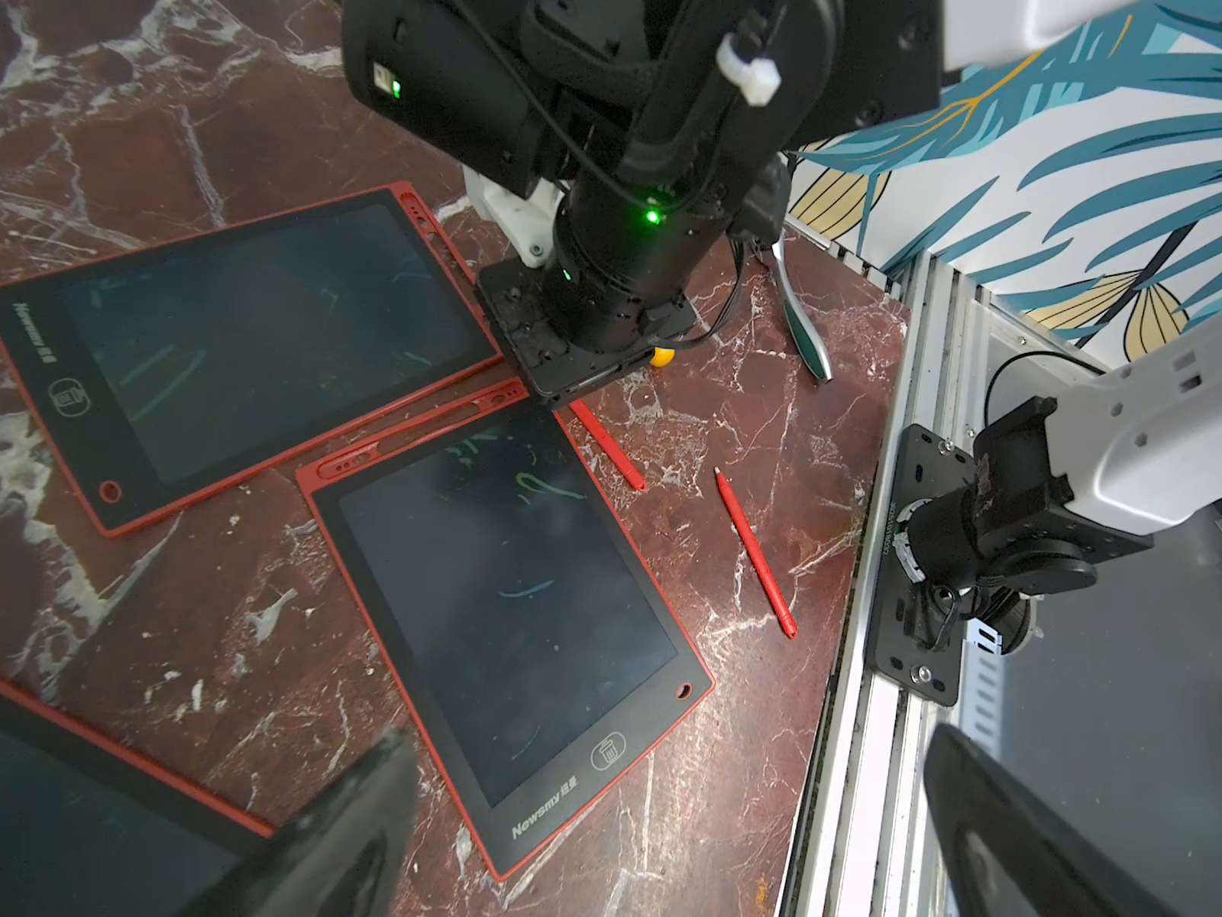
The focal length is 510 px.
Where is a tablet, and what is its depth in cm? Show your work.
Position in the image: (195, 354)
Opposite edges: (199, 235), (299, 451)
Apparent size = sqrt((299 - 199)^2 + (451 - 235)^2) = 238 px
Physical size: about 14.3 cm
Distance from the camera = focal length * physical size / apparent size = 510 * 14.3 / 238 = 30.6 cm
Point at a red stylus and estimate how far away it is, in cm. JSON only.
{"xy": [725, 485], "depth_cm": 36.5}
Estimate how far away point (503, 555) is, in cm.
29.9
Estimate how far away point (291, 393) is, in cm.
29.1
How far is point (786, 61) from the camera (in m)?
0.110
